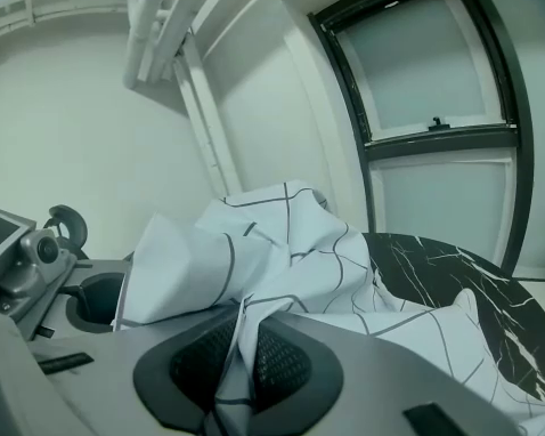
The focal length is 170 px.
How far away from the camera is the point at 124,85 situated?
829mm

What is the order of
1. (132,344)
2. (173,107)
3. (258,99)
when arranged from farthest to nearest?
(173,107) → (258,99) → (132,344)

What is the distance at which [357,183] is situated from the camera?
897mm

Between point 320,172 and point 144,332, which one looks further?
point 320,172

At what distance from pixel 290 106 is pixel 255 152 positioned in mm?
375

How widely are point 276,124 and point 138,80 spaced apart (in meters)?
1.240

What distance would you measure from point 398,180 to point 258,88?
979 millimetres

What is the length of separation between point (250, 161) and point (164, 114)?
84.7 centimetres

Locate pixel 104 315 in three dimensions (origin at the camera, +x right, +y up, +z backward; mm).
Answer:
(-120, -74, -79)

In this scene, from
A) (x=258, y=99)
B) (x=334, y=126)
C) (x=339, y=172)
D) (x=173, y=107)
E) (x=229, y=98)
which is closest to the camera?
(x=334, y=126)

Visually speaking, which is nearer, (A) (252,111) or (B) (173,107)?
(A) (252,111)

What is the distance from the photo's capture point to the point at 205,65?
97.7 centimetres

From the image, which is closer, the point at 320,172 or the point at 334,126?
the point at 334,126

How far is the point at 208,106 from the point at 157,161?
0.581 meters

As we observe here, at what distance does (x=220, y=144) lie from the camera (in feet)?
3.255

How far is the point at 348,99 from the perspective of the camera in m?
0.824

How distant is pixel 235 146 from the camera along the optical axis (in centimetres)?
117.9

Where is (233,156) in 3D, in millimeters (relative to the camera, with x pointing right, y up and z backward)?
(-290, 467, -1236)

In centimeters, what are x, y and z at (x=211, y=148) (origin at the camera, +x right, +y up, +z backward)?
(-39.4, 46.2, -104.2)

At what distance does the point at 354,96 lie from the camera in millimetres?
817

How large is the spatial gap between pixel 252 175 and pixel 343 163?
0.639 metres

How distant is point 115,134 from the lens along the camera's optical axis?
2.783 feet

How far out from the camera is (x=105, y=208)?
830mm
